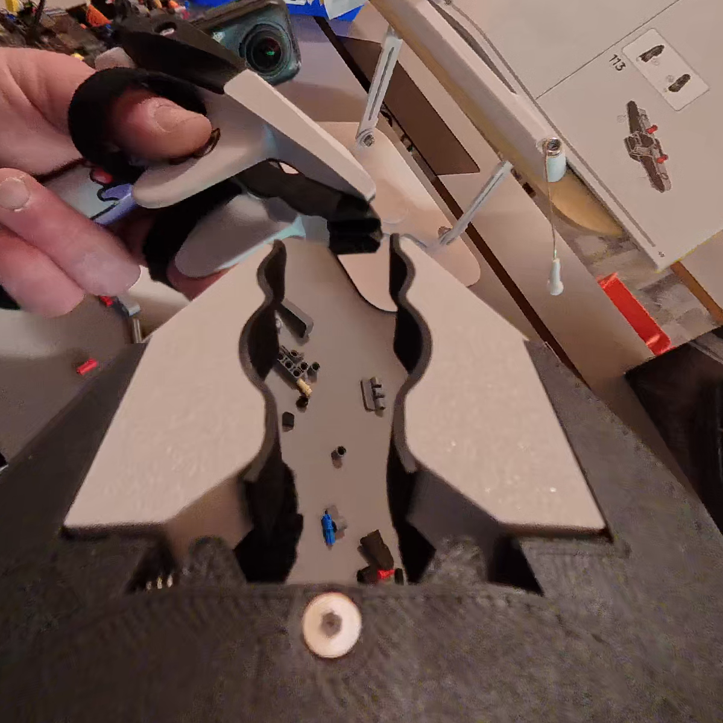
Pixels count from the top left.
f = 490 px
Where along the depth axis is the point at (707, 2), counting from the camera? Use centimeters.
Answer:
29.1 cm
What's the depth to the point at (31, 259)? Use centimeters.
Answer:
16.5 cm
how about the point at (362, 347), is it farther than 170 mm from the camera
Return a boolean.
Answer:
true
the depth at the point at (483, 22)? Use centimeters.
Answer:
30.0 cm
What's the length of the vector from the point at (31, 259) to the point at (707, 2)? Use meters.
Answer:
0.412 m
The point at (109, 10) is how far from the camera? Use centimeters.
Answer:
35.0 cm
